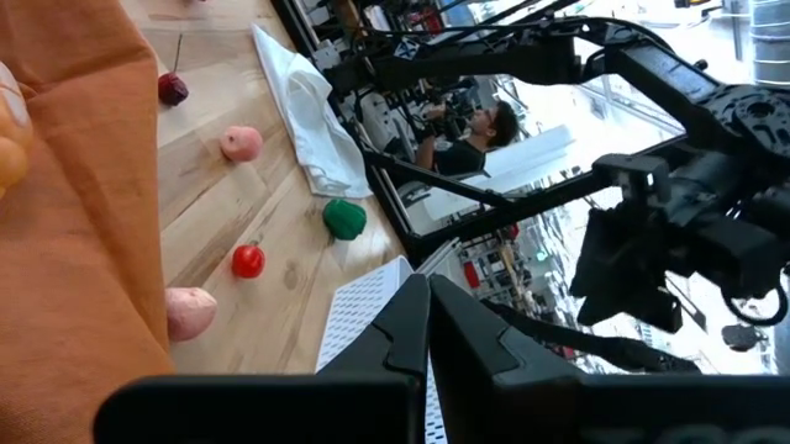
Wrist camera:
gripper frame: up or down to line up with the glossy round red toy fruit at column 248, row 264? down
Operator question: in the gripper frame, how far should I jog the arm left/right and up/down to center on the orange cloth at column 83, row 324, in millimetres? 134 left, then 35 down
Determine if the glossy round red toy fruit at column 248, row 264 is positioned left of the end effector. yes
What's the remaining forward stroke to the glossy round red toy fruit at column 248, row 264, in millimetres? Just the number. 177
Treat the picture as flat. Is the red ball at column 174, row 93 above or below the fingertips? above
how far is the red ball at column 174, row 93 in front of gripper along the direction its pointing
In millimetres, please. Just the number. 210
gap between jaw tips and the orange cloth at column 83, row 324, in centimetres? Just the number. 14.3
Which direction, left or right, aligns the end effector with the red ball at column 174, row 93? left
